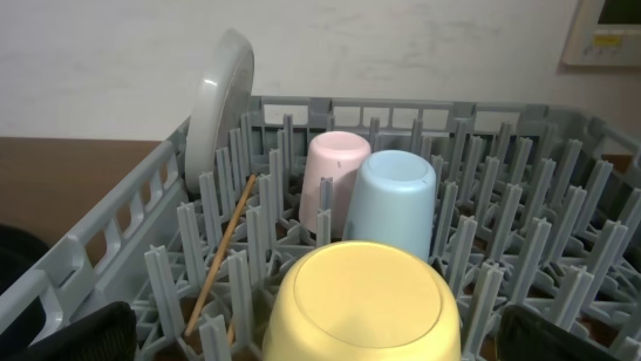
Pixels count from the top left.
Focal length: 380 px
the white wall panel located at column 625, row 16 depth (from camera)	52.1 centimetres
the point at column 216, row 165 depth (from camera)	40.0 centimetres
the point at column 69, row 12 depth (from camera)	55.2 centimetres
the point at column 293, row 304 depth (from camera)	19.7 centimetres
